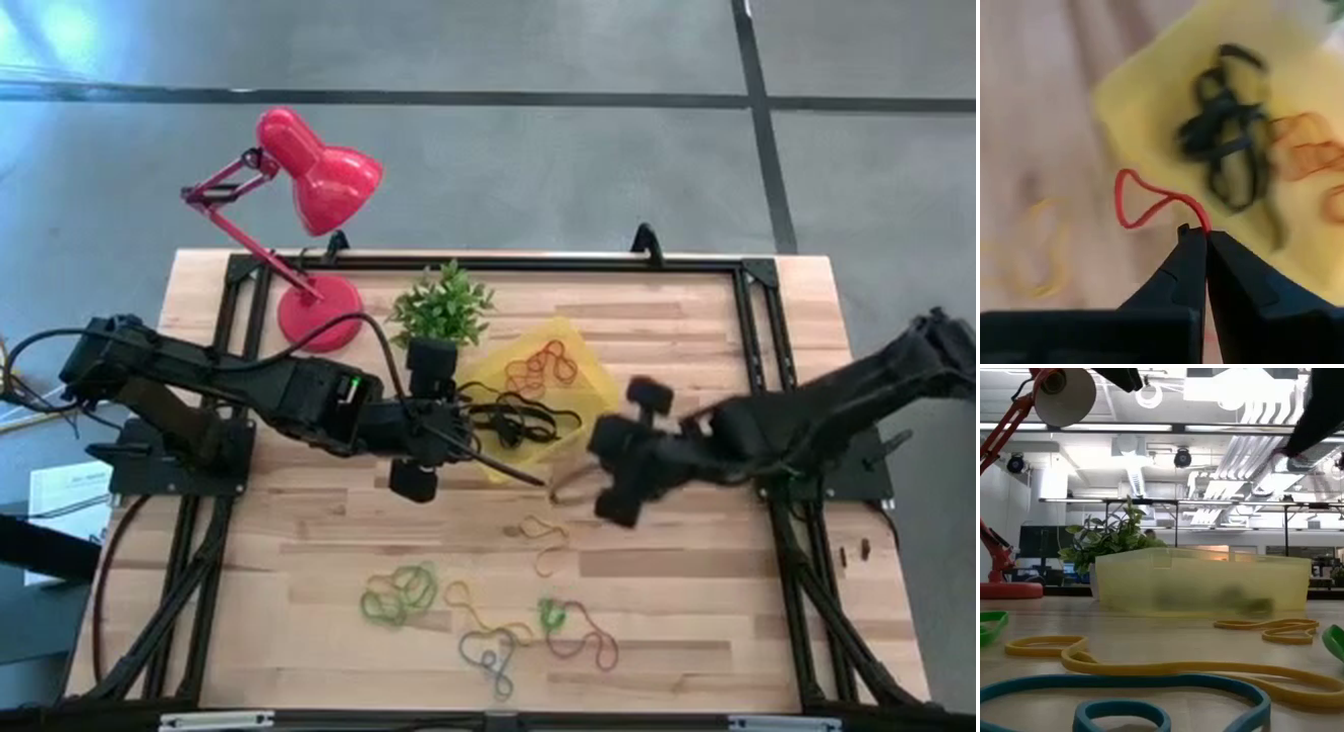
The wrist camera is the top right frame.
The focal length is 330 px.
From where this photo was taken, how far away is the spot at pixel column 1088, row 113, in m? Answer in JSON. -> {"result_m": 0.311}
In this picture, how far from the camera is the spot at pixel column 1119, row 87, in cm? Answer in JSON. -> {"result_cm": 32.5}
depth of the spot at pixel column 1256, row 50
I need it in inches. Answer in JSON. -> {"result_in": 14.0}
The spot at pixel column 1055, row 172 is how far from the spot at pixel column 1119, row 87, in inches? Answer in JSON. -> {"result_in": 4.1}
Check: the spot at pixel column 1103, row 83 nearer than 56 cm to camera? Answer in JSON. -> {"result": true}
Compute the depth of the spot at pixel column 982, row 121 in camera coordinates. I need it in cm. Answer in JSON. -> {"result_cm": 29.7}
